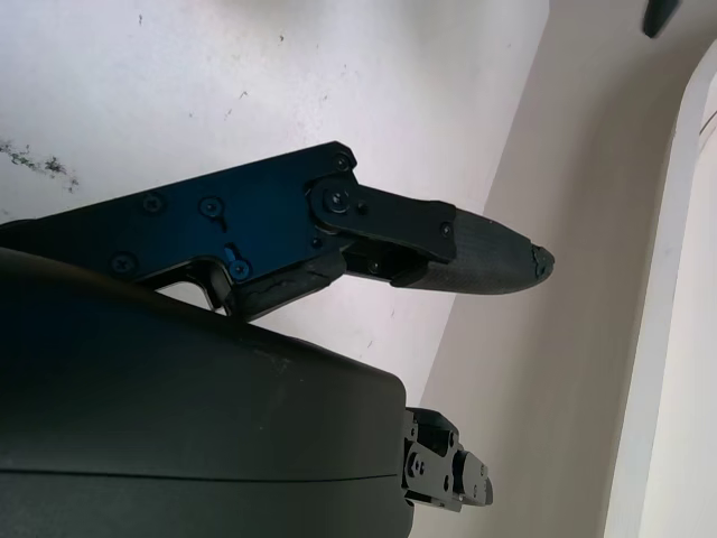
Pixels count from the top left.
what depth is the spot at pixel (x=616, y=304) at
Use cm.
71.5 centimeters
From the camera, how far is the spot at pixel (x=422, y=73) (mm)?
456 millimeters
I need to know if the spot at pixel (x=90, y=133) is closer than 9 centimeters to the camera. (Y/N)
N
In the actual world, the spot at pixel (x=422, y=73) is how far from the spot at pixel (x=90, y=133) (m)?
0.355 meters
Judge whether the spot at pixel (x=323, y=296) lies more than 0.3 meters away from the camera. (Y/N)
Y
